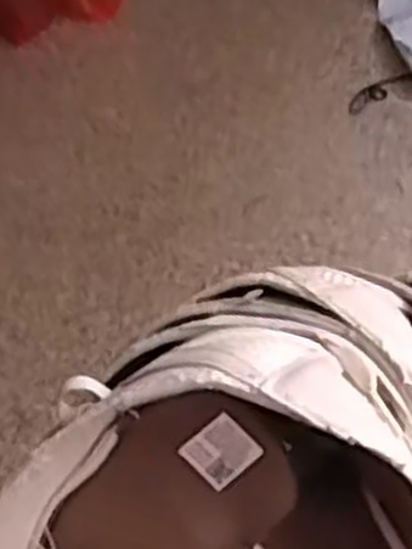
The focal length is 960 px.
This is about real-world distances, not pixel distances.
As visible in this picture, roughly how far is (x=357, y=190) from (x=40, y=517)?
93.9 cm

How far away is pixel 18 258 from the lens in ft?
4.078

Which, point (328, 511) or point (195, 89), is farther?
point (195, 89)

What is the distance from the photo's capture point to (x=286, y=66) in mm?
1490

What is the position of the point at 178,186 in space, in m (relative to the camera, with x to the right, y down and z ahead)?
(-0.037, -0.116, 1.305)

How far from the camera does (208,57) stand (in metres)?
1.545

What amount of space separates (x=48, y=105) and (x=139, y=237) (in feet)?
1.192

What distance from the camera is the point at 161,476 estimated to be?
390mm

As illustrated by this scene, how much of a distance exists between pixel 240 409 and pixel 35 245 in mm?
902

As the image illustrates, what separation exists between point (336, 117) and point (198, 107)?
0.207 metres

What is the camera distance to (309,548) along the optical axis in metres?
0.418

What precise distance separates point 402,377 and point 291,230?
0.821 meters

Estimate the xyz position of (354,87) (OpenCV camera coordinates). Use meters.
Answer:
(0.214, -0.269, 1.418)

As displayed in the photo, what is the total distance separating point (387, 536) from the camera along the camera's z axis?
0.394m

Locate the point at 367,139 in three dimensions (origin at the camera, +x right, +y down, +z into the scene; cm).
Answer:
(21.9, -18.1, 132.5)

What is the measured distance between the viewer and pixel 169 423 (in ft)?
1.269

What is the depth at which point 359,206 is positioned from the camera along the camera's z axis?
4.052ft

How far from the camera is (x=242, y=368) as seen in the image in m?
0.351
